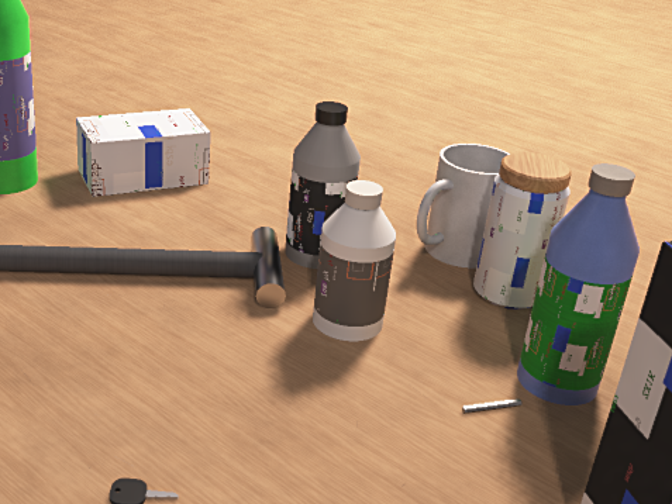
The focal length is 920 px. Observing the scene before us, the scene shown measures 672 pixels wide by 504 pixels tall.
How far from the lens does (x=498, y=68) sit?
1.546 meters

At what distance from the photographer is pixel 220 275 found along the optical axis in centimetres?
85.8

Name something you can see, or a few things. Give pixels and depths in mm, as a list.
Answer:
- bottle (581,292): 705 mm
- key (134,493): 607 mm

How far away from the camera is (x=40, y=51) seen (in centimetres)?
142.0

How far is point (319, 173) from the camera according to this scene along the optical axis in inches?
33.66

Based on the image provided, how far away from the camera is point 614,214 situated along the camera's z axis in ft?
2.266

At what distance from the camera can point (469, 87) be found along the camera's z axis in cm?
144.2

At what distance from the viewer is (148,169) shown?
100.5 cm

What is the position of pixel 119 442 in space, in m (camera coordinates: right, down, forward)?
(-0.156, 0.138, 0.652)

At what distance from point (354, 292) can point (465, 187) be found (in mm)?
189

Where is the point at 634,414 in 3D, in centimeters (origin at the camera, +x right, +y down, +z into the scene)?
(17.3, 9.5, 55.7)

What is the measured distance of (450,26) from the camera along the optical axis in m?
1.760
